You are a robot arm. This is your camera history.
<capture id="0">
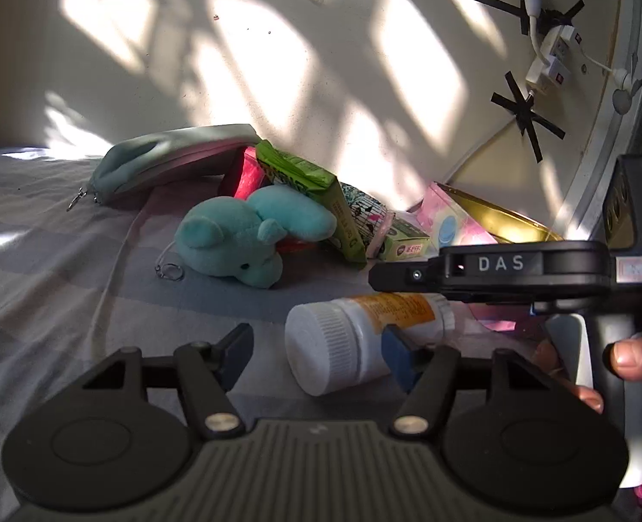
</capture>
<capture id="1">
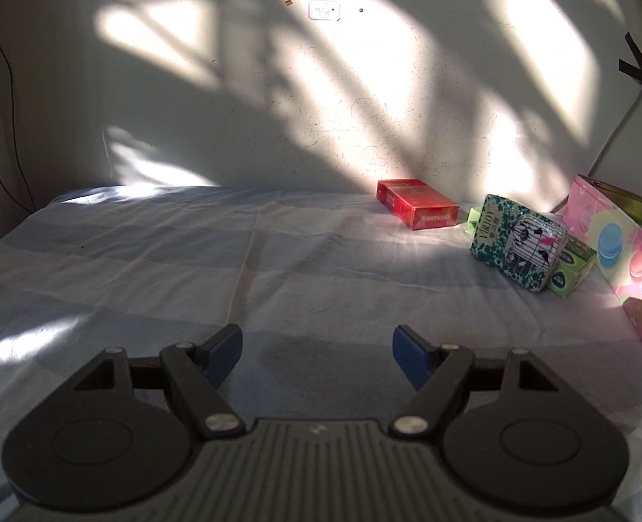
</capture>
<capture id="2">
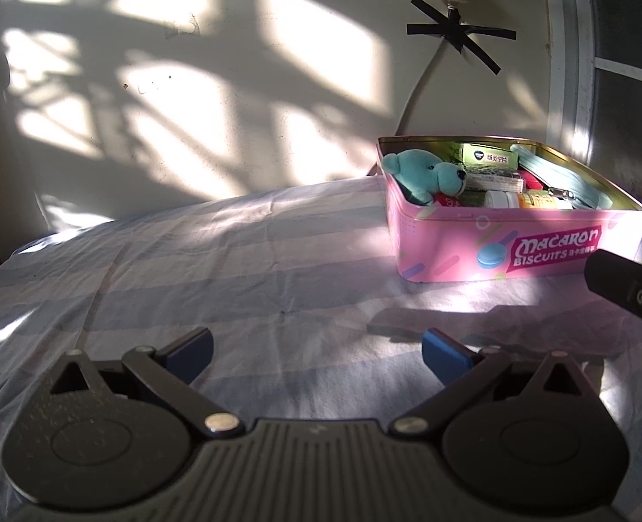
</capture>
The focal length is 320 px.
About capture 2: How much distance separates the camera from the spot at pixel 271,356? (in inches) Approximately 8.8 inches
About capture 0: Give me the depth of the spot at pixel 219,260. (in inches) Approximately 7.9 inches
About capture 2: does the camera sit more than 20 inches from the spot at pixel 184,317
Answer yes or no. No
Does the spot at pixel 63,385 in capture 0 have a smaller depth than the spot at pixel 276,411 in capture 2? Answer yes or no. Yes
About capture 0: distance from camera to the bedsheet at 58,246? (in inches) Approximately 7.7 inches
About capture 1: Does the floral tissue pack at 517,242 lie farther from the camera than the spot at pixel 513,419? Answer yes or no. Yes
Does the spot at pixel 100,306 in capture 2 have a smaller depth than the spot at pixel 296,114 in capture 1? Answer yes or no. Yes
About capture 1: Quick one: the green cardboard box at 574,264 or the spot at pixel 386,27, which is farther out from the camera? The spot at pixel 386,27
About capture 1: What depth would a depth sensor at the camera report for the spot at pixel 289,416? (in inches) Approximately 5.5 inches
